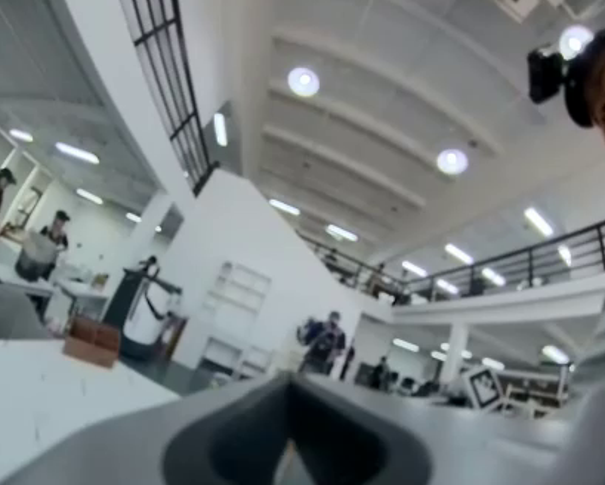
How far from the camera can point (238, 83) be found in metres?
3.762

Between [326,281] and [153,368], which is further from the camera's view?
[326,281]

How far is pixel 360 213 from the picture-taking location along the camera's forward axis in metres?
8.294

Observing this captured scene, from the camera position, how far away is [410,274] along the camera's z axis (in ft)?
29.813

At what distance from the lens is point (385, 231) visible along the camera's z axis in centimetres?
859.1

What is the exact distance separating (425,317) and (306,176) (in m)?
5.590

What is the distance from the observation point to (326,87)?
190.17 inches

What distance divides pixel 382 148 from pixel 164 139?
5.221 meters

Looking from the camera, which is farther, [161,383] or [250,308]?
[250,308]

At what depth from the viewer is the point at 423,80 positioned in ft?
12.550

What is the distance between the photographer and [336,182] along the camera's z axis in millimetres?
7329

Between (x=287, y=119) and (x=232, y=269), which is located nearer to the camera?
(x=232, y=269)

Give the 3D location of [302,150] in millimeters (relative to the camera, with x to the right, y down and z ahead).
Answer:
(21, -2799, 6564)

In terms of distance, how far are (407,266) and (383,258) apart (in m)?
1.621

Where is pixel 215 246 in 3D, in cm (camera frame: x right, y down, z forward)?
(-160.9, 5.0, 392.7)

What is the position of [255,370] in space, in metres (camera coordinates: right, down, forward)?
(-0.775, 2.134, 3.284)

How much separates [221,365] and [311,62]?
20.899ft

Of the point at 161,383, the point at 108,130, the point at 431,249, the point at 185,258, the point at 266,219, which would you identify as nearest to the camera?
the point at 161,383

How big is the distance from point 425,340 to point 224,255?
22.575ft

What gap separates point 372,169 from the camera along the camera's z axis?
651.4cm

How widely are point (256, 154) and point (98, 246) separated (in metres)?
5.724

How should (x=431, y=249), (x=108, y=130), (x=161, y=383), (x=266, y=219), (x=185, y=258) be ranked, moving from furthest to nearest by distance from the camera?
(x=431, y=249) → (x=266, y=219) → (x=185, y=258) → (x=108, y=130) → (x=161, y=383)

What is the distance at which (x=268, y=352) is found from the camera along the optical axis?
3458 mm
